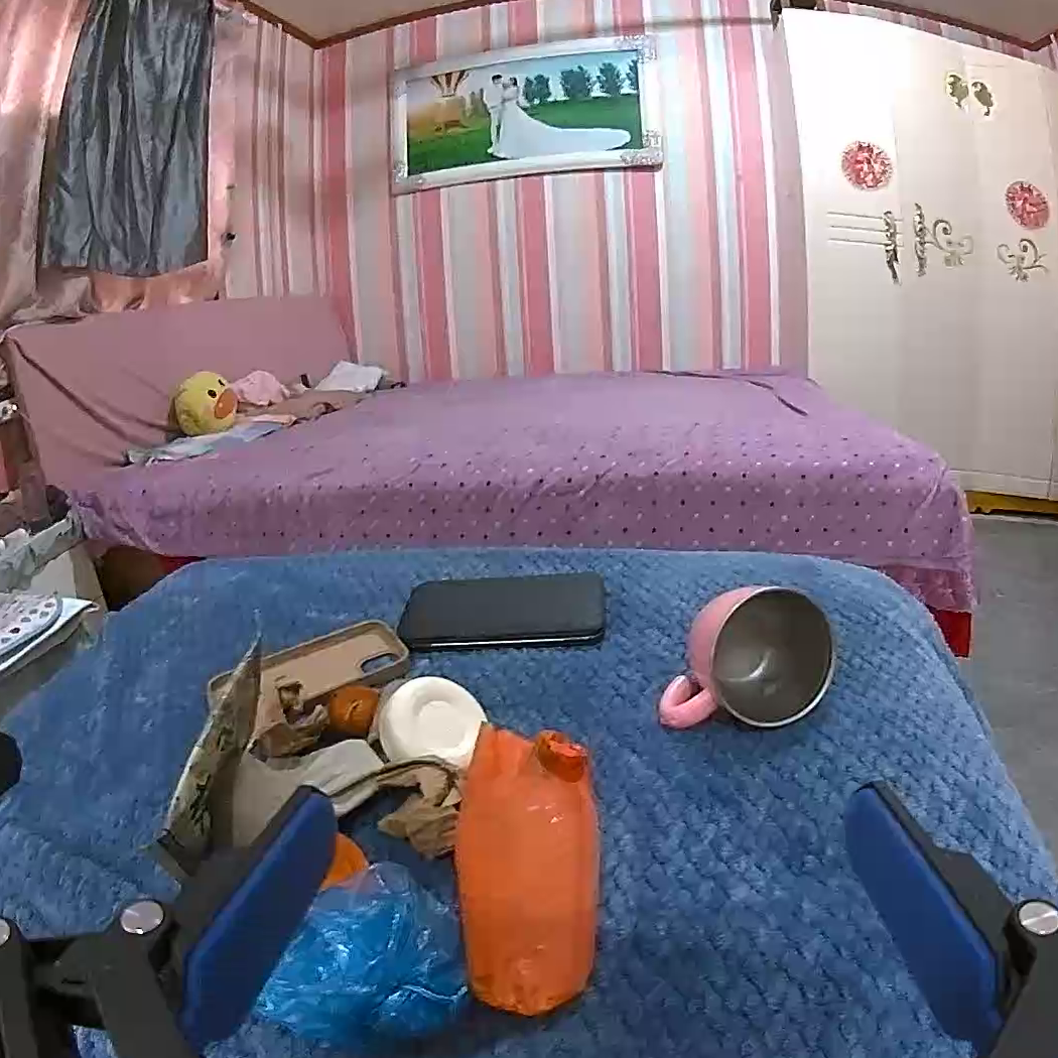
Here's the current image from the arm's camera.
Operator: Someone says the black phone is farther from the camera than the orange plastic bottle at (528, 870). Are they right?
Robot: Yes.
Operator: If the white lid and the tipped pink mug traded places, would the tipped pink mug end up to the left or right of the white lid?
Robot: Left.
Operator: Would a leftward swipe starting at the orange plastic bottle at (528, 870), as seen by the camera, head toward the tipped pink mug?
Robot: No.
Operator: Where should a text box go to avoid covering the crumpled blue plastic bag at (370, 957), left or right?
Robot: Right.
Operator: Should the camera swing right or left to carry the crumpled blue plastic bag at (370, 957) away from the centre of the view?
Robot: Right.
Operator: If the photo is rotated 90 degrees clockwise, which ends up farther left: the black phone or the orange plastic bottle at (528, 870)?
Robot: The orange plastic bottle.
